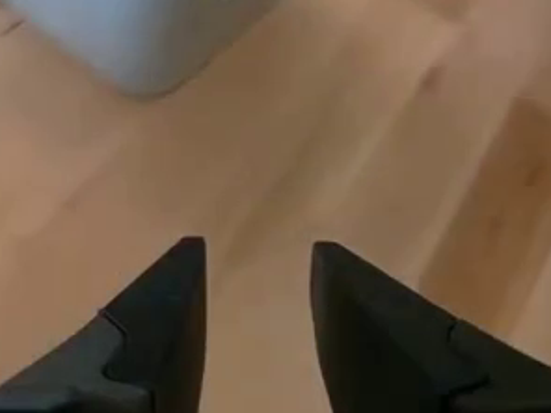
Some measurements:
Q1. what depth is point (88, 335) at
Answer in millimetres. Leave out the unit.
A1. 68

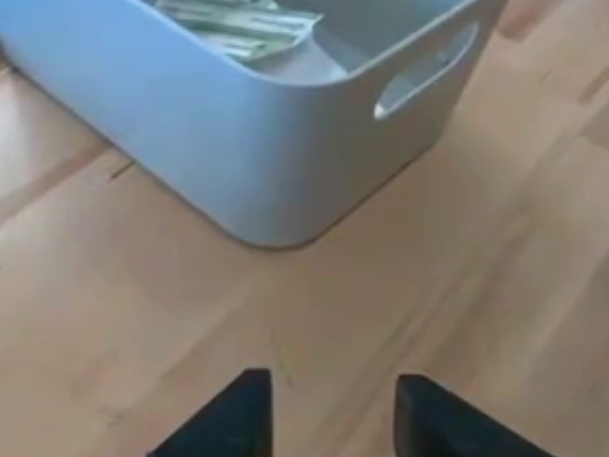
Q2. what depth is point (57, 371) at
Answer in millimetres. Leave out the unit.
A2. 217

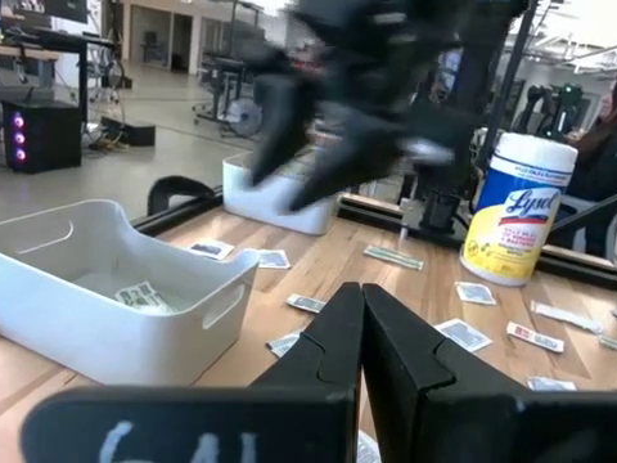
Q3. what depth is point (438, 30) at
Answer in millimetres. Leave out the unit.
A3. 280

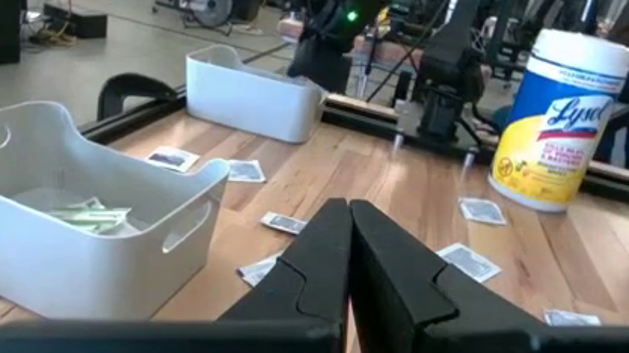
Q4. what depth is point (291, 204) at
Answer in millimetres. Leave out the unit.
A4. 509

